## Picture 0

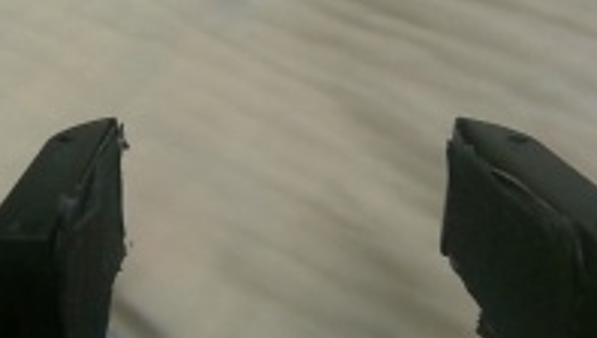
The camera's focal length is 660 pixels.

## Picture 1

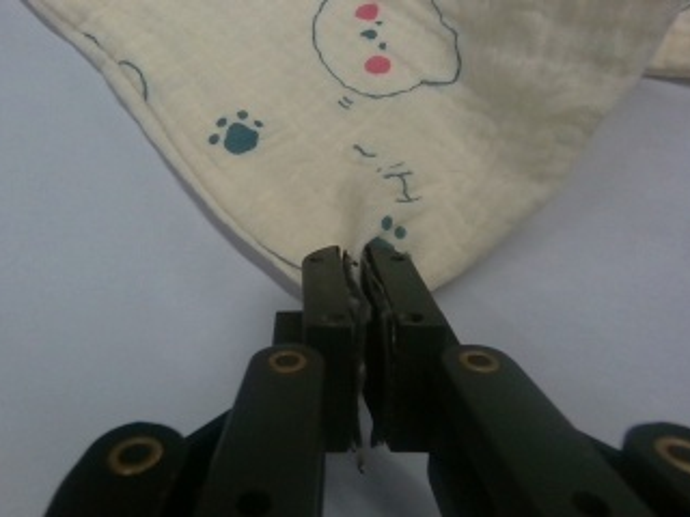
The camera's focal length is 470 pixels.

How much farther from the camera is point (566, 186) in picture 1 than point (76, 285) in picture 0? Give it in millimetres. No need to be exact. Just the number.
56
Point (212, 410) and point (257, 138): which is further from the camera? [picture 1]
point (257, 138)
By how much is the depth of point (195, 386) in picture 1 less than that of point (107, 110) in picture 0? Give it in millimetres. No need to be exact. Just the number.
44
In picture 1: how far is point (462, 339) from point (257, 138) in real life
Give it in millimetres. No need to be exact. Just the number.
80
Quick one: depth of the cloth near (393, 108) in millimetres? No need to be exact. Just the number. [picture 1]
143
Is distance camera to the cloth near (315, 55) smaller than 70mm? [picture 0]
no
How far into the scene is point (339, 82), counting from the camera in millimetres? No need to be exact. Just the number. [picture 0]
158
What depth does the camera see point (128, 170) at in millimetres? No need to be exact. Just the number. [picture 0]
149
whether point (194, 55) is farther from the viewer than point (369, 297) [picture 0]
yes
